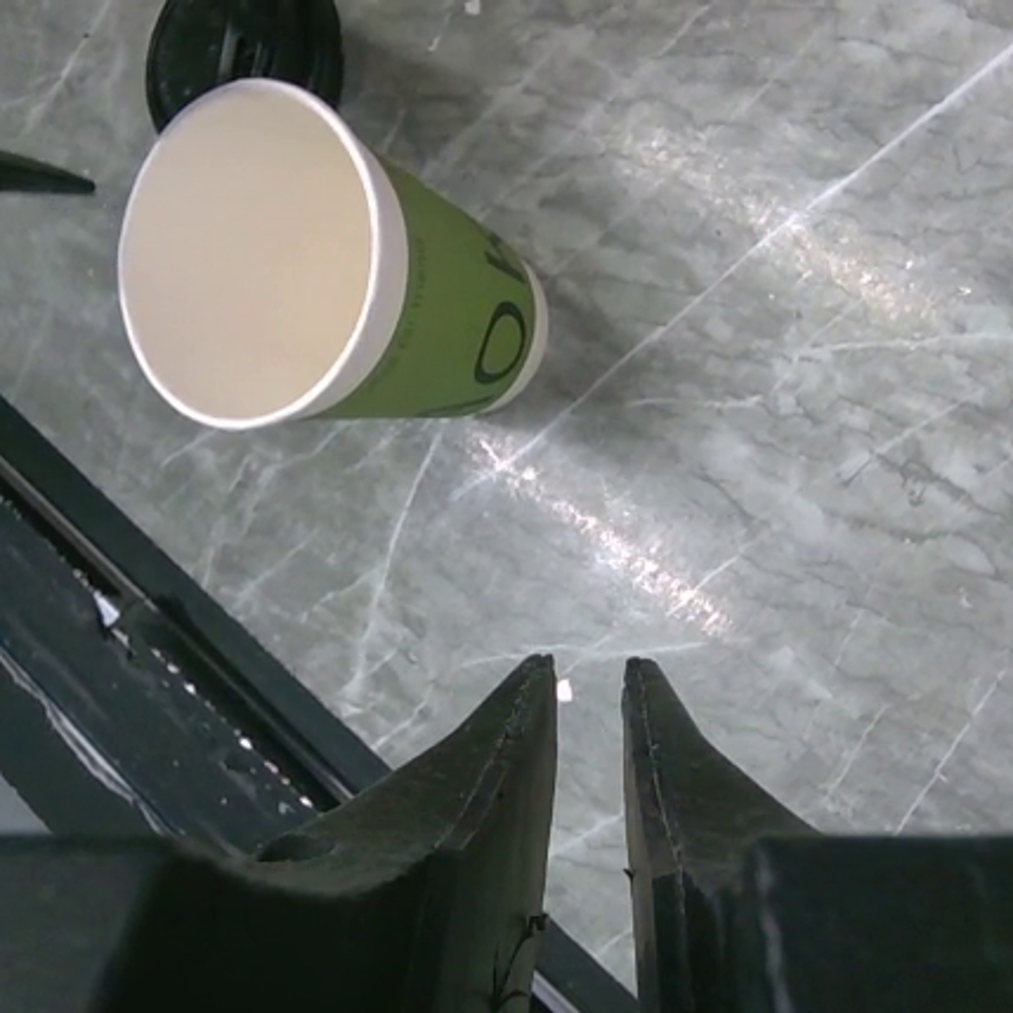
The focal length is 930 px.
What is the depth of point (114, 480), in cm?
41.7
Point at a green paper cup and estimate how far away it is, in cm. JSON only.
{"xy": [298, 282], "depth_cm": 27.8}
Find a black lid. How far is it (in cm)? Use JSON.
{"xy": [208, 46], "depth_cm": 33.9}
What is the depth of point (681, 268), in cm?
30.0
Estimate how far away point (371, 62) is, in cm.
34.7
